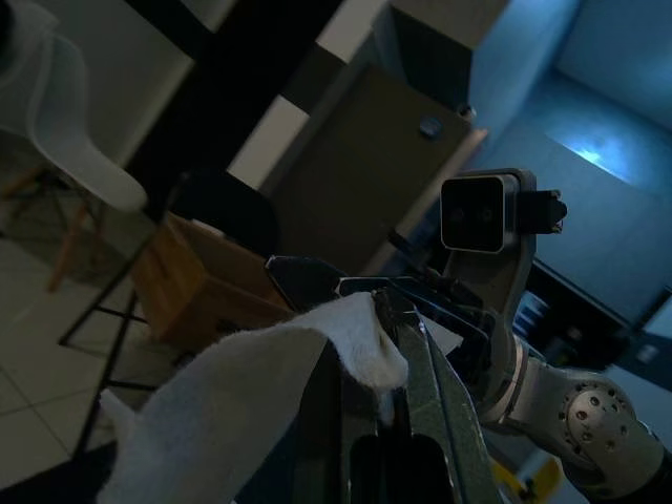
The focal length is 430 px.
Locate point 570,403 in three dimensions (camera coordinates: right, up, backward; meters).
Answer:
(0.135, -0.091, -0.250)

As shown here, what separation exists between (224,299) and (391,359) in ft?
2.73

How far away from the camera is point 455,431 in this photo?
0.07 metres

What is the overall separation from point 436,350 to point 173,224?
0.99 metres

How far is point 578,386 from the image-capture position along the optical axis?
0.838ft

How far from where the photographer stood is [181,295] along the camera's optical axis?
881mm

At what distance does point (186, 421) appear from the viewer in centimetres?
7.7

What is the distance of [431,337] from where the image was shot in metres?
0.09

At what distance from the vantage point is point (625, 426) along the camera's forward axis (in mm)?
251

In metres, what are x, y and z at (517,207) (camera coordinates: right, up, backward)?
(0.093, 0.022, -0.227)

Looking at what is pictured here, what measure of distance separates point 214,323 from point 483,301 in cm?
74.8

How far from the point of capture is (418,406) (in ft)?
0.23

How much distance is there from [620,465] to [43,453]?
1.05 m

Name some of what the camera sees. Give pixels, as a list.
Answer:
- white tissue (264,390)

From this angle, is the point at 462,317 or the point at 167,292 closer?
the point at 462,317

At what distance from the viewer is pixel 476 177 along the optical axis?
22.7 cm

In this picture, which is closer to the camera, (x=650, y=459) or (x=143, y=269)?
(x=650, y=459)
